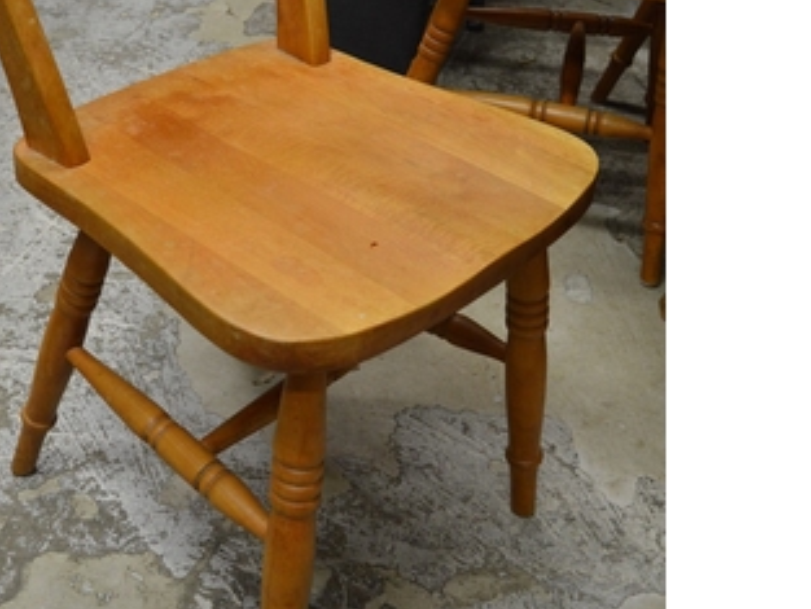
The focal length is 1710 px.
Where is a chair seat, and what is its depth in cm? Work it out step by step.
Pixel: (307, 198)
Opposite edges: (22, 182), (581, 213)
Size in pixels = sqrt((581 - 22)^2 + (213 - 182)^2) = 560 px
Actual size: about 44.3 cm
Depth = focal length * actual size / size in pixels = 1710 * 44.3 / 560 = 135.3 cm
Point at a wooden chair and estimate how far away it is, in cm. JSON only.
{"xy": [252, 128], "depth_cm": 144.0}
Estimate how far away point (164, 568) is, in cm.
158.2
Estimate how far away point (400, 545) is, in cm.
161.4
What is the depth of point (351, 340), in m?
1.218
